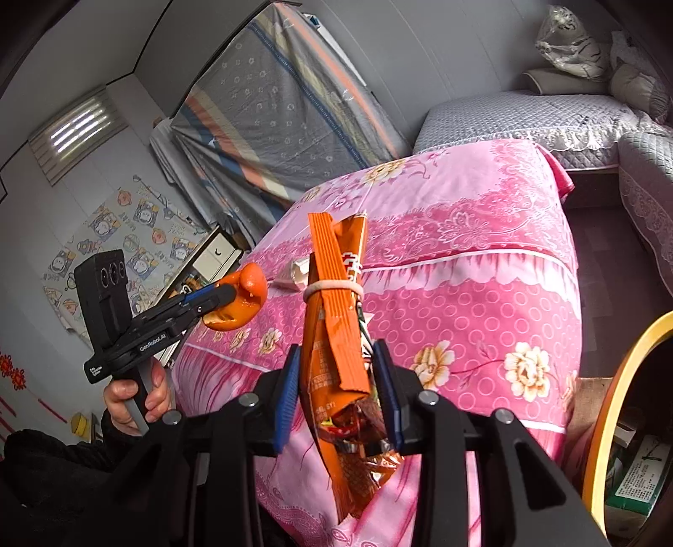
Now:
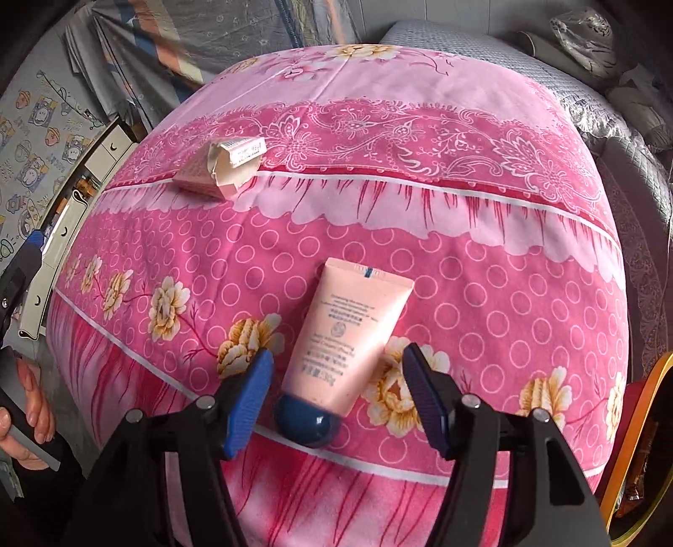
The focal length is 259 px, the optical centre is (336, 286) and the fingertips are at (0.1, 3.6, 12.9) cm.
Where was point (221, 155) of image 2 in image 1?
[296, 268]
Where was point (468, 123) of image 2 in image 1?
[428, 217]
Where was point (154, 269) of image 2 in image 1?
[263, 326]
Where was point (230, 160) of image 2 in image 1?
[300, 270]
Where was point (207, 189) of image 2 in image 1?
[291, 286]
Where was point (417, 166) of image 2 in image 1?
[391, 257]
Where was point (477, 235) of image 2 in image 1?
[410, 286]
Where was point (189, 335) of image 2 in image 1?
[279, 350]
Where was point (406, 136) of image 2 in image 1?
[390, 240]
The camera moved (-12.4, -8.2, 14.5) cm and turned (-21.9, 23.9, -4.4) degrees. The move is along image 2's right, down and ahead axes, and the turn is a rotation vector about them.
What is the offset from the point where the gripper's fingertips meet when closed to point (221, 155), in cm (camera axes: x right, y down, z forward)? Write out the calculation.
Match in image 1: (296, 268)
Lens distortion: too large to triangulate
Estimated depth ≈ 18.3 cm
Right of the camera ≈ -9.7 cm
Down from the camera ≈ -11.1 cm
From the fingertips = (right, down, depth) - fingertips = (-9.7, -11.1, 18.3) - (0.1, 3.6, 12.9) = (-9.8, -14.7, 5.4) cm
Between the fingers? no
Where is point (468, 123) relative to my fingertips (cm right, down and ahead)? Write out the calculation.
Match in image 1: (428, 217)
Lens distortion: too large to triangulate
Estimated depth ≈ 19.0 cm
Right of the camera ≈ 12.8 cm
Down from the camera ≈ -15.8 cm
From the fingertips = (right, down, depth) - fingertips = (12.8, -15.8, 19.0) - (0.1, 3.6, 12.9) = (12.7, -19.4, 6.1) cm
Between the fingers? no
